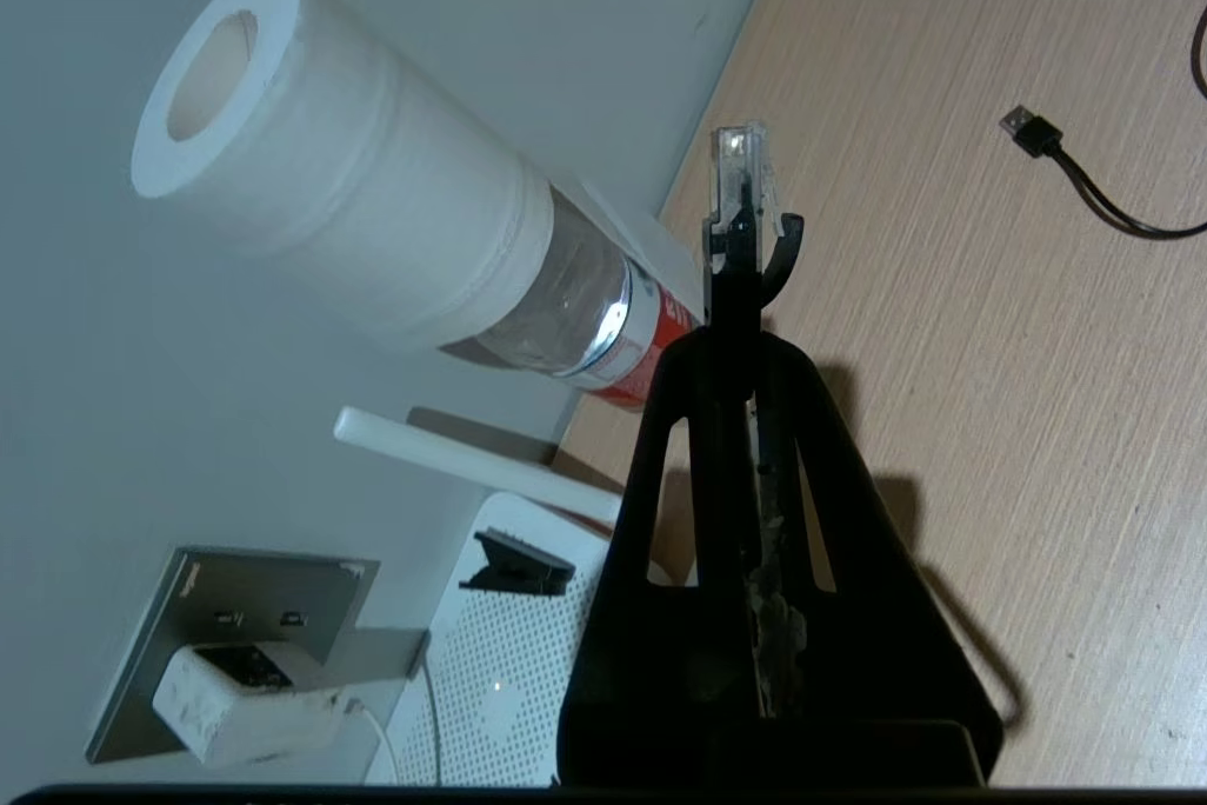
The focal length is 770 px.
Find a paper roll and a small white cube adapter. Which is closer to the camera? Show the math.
Paper roll: at (307, 141), depth ~ 20.1 cm
Small white cube adapter: at (249, 706), depth ~ 30.0 cm
Compare the depths: 20.1 < 30.0
Closer to the camera: paper roll
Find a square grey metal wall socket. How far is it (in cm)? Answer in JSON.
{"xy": [234, 594], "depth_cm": 33.3}
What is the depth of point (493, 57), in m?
0.364
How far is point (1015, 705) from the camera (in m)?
0.327
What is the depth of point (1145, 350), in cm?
33.8
